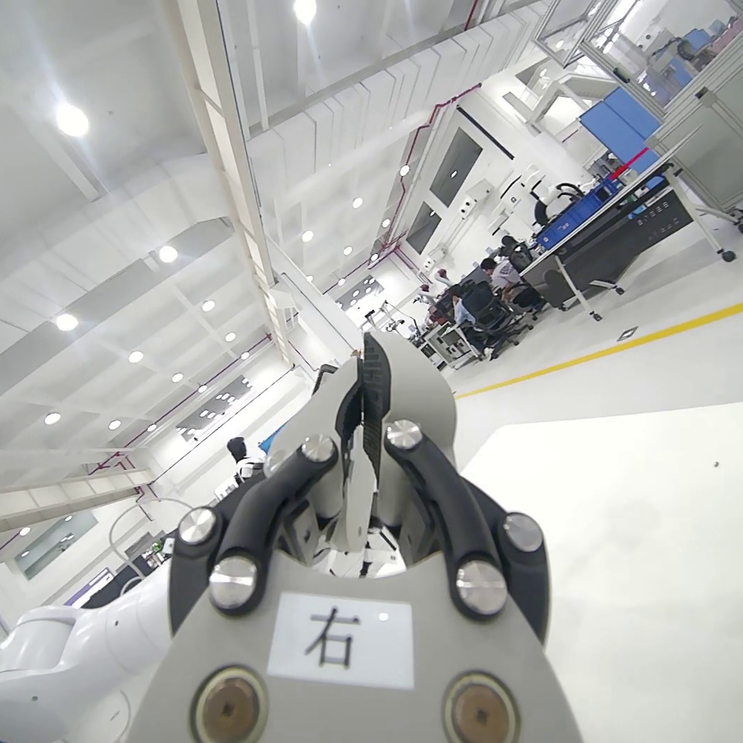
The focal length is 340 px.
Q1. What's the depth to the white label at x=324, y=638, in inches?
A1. ~2 inches

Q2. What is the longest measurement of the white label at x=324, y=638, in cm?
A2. ~2 centimetres

